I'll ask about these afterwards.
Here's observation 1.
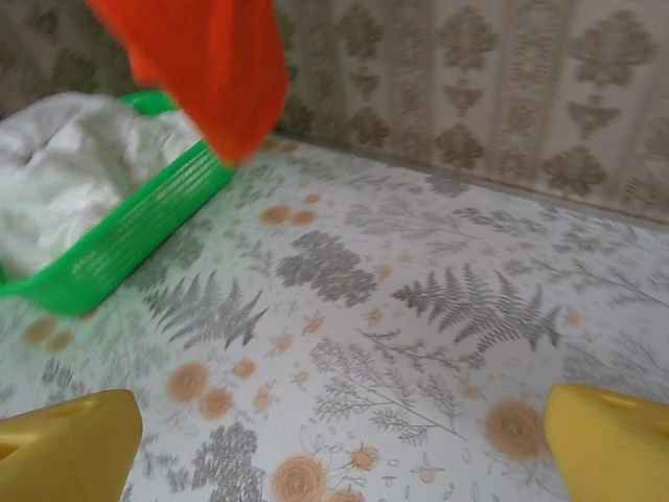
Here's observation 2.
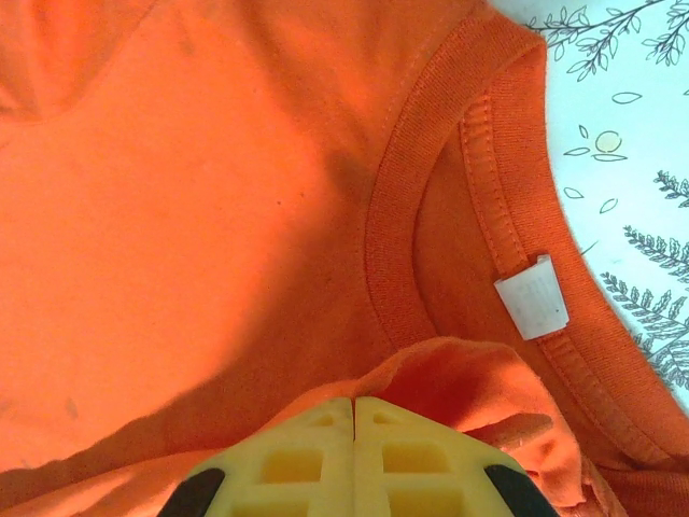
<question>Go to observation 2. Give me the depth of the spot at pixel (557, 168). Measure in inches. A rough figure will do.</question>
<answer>6</answer>
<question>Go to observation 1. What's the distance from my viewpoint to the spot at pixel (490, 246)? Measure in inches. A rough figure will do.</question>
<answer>18</answer>
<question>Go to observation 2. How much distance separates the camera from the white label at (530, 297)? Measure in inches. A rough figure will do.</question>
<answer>6</answer>
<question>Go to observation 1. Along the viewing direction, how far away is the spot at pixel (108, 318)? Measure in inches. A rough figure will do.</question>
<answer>18</answer>
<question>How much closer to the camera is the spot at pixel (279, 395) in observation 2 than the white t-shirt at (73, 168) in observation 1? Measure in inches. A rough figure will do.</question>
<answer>10</answer>
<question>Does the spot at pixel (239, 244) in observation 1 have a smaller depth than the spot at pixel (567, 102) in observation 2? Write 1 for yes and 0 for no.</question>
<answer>0</answer>
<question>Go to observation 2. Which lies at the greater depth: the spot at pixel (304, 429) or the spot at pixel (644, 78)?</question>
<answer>spot at pixel (644, 78)</answer>
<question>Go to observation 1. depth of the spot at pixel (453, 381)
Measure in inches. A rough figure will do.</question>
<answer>14</answer>
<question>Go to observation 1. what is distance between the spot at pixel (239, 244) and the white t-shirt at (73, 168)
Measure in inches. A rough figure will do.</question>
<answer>8</answer>
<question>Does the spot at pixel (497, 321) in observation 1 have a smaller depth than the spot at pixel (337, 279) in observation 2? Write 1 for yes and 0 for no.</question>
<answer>0</answer>
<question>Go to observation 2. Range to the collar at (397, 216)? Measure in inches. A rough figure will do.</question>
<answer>7</answer>
